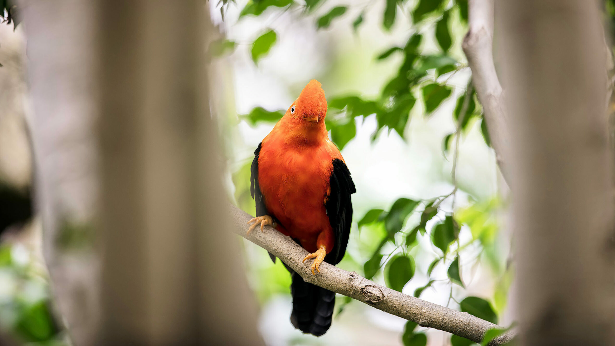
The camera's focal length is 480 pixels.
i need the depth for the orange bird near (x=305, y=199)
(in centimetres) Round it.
57 centimetres
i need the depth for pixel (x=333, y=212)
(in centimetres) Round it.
58 centimetres
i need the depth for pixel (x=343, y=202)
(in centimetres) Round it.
58 centimetres
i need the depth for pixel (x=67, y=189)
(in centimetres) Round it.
26 centimetres
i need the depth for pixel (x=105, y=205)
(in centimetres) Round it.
26 centimetres
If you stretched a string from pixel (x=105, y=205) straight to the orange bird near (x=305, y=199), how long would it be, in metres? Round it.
0.33 metres
